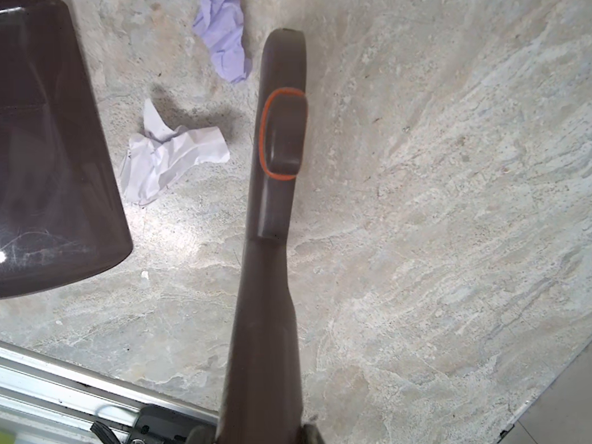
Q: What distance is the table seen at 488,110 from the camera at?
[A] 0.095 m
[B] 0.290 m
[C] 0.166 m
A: [B]
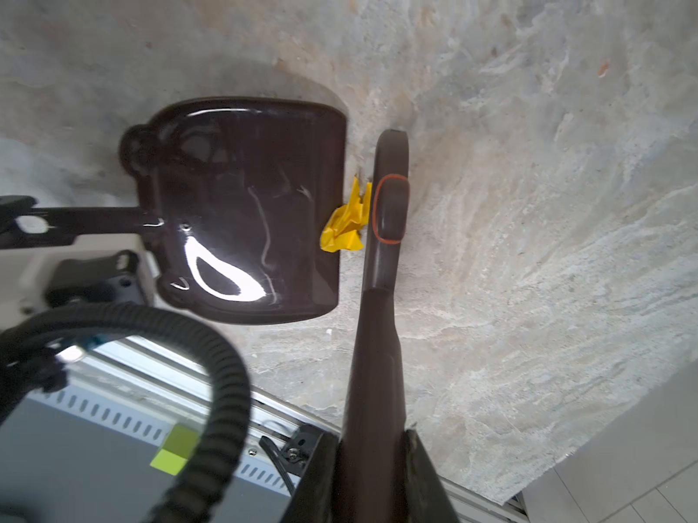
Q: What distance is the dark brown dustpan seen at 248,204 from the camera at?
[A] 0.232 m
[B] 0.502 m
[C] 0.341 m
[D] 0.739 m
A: [A]
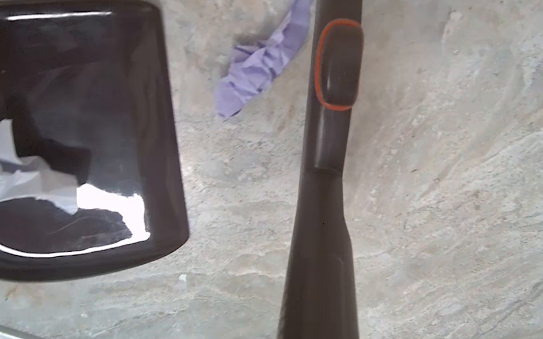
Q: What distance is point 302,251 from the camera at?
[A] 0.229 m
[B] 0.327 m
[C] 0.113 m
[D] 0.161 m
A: [C]
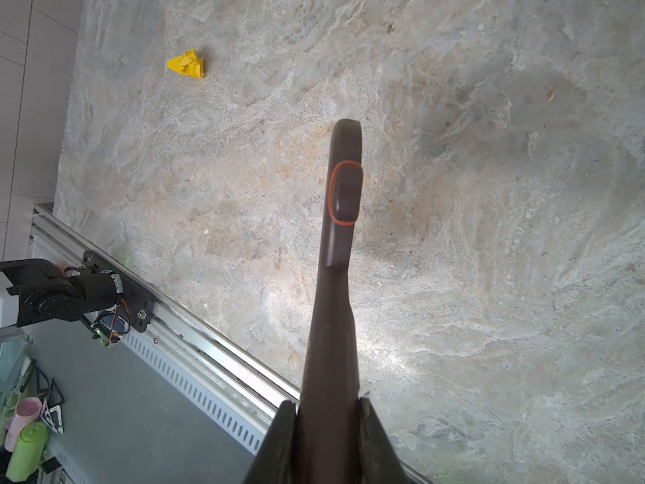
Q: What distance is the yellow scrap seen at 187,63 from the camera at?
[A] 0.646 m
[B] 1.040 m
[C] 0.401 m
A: [C]
